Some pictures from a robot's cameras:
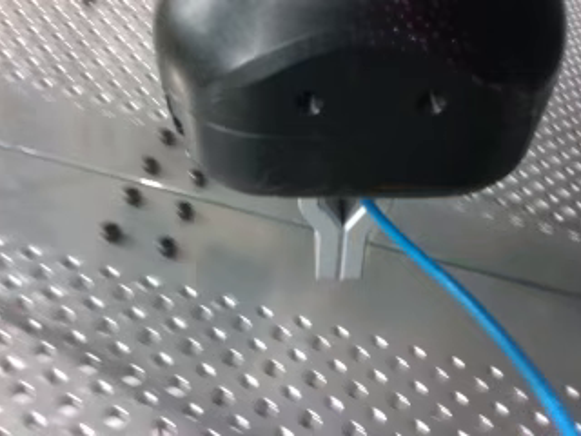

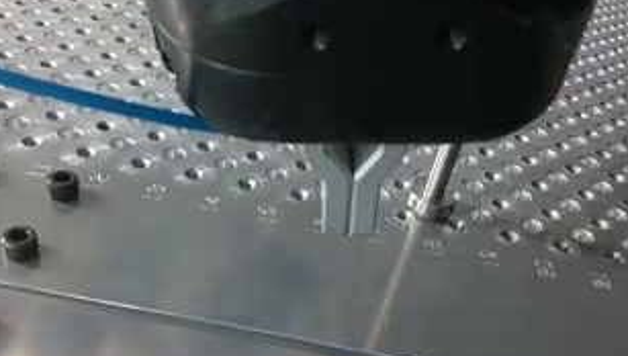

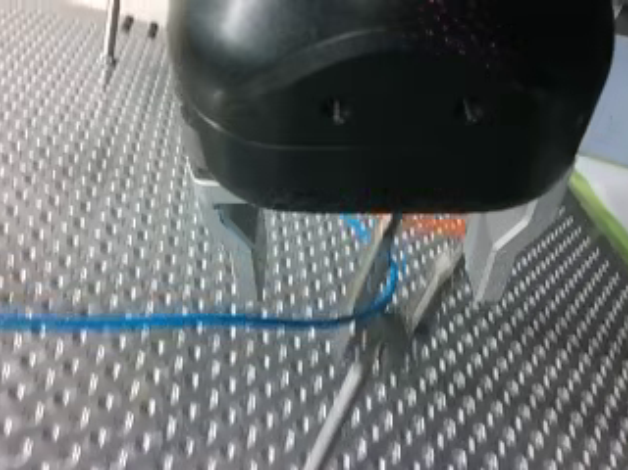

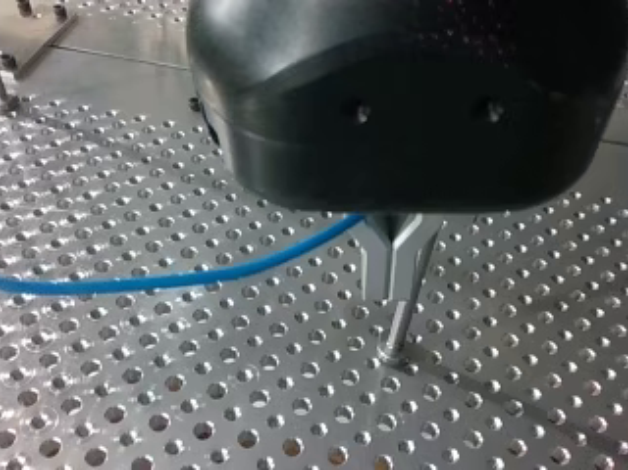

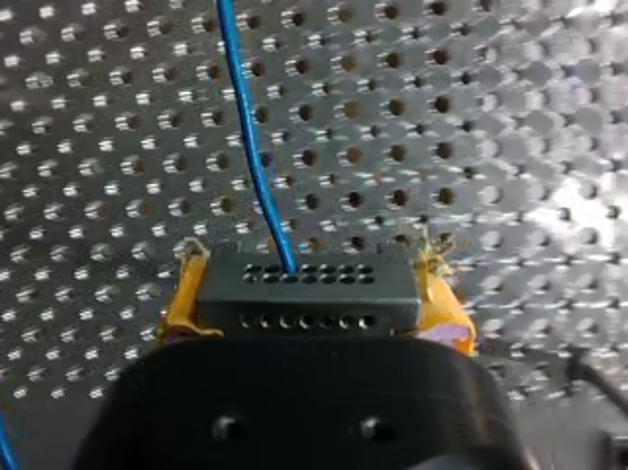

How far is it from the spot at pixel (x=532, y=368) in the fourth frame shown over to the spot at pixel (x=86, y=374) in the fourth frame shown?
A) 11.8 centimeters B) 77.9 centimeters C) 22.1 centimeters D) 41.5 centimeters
C
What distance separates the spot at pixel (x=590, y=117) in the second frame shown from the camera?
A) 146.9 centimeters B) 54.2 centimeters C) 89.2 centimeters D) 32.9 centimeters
D
